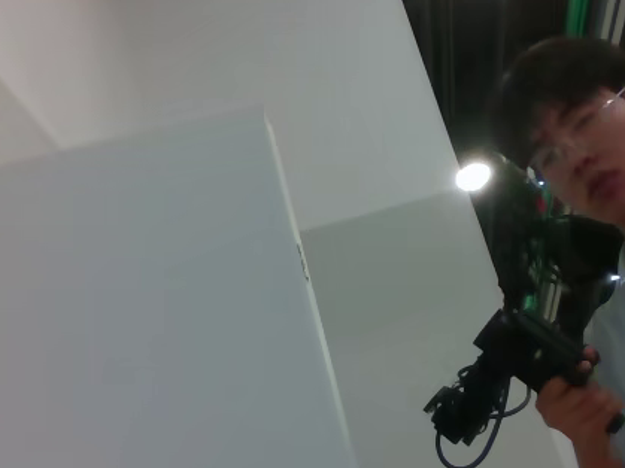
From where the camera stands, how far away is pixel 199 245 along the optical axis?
3.342 ft

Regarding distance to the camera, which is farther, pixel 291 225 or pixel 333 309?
pixel 333 309

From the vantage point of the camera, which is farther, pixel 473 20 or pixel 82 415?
pixel 473 20

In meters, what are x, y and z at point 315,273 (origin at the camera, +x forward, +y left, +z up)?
(2.190, -0.007, -0.096)

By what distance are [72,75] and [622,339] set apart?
138.0 cm

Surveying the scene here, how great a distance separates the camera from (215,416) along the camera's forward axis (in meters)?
0.93

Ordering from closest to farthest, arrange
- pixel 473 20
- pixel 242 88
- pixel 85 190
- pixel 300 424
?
pixel 300 424 → pixel 85 190 → pixel 242 88 → pixel 473 20

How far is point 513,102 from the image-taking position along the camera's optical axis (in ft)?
3.37

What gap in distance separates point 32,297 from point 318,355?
32.0 centimetres

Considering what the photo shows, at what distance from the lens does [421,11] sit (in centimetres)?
489.1

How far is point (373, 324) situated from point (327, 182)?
40.7 cm

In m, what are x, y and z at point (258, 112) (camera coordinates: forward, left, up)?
(1.098, 0.064, 0.146)

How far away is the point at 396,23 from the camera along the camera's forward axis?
254.7 centimetres

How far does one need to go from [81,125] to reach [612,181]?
127.6 centimetres

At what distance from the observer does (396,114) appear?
238.1 centimetres

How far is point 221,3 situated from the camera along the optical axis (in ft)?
8.72

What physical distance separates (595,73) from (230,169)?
1.394ft

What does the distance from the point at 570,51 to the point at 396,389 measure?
1.15 meters

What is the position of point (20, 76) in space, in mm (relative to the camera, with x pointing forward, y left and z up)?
(1689, 526, 283)

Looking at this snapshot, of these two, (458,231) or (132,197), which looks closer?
(132,197)

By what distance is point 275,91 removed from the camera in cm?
247.2

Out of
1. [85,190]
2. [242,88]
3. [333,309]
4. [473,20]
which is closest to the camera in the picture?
[85,190]

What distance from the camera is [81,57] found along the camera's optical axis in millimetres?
2148
